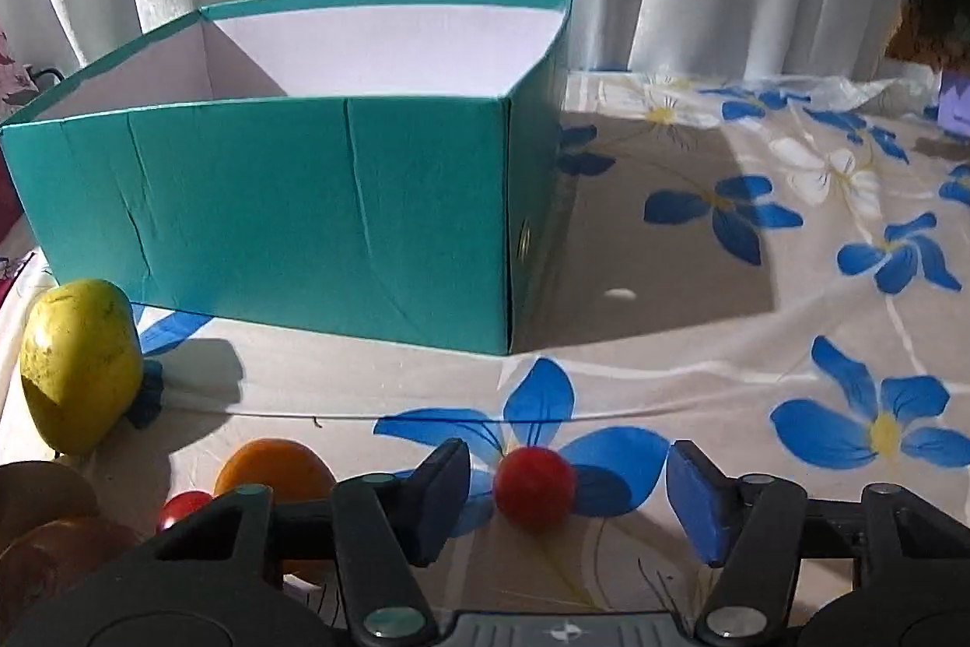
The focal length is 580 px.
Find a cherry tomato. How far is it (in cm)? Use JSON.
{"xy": [535, 485], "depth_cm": 17.5}
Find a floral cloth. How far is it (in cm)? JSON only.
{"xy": [831, 335], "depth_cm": 26.2}
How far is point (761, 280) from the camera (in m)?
0.291
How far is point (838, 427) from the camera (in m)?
0.220
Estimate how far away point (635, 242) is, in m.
0.308
